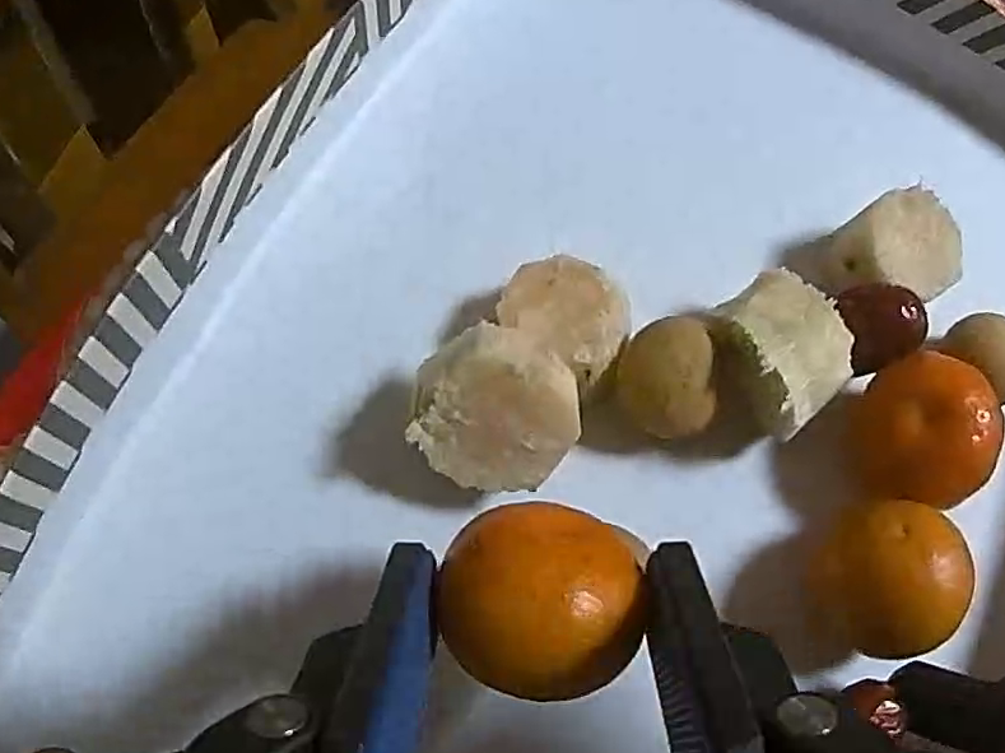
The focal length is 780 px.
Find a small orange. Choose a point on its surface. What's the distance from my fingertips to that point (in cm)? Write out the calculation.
Where the fingertips would meet: pixel (541, 567), depth ≈ 13.1 cm
Small orange: pixel (539, 589), depth ≈ 10.7 cm
Ahead = object depth - fingertip depth = 10.7 - 13.1 = -2.4 cm
Right of the fingertips ≈ 0.0 cm
Down from the fingertips ≈ -0.3 cm
Distance = √(ahead² + right² + down²) = √((-2.4)² + 0.0² + (-0.3)²) = 2.4 cm
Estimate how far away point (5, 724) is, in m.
0.134
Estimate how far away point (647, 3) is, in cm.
22.1
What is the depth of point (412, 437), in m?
0.146
